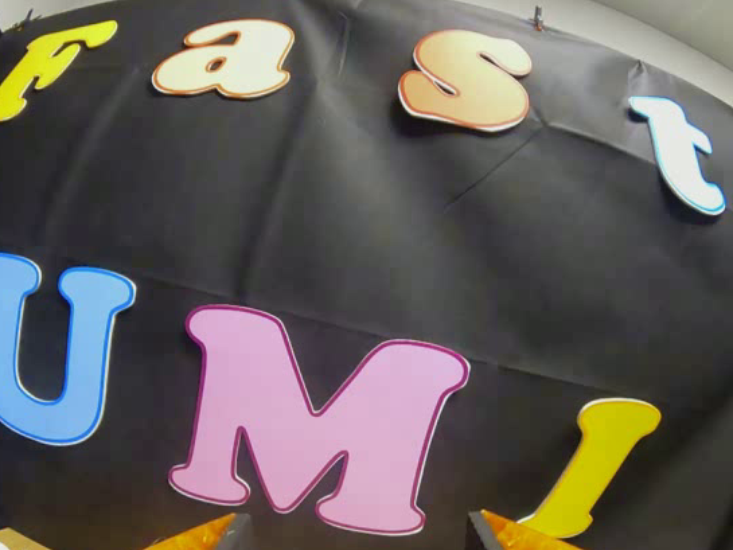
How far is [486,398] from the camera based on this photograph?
20.87 inches

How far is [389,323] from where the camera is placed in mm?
537

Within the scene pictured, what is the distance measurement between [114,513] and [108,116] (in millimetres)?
739

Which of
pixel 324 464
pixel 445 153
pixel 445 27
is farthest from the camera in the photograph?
pixel 445 27

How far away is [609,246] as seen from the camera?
58.5 centimetres

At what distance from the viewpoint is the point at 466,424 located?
52.4 cm

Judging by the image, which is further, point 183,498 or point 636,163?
point 636,163

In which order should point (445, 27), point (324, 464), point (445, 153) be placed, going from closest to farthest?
point (324, 464) → point (445, 153) → point (445, 27)

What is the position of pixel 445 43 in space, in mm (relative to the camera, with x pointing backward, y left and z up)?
(-721, -156, 521)

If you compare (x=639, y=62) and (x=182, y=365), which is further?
(x=639, y=62)

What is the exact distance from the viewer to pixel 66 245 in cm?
52.5

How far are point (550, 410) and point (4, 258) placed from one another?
873 millimetres

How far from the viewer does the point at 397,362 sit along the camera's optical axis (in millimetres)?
524

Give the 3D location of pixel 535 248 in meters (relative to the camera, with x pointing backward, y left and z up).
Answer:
(-0.576, -0.239, 0.049)

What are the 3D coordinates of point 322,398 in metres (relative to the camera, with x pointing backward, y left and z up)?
(-0.513, 0.055, -0.174)

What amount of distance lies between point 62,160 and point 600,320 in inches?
34.78

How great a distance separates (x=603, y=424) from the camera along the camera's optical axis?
0.53m

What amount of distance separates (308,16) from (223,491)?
0.98 m

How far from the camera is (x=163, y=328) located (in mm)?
523

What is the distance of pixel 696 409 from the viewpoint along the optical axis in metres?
0.54

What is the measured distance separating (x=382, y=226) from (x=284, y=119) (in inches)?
9.89

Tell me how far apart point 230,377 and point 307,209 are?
27.0cm

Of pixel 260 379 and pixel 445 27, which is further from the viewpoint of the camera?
pixel 445 27
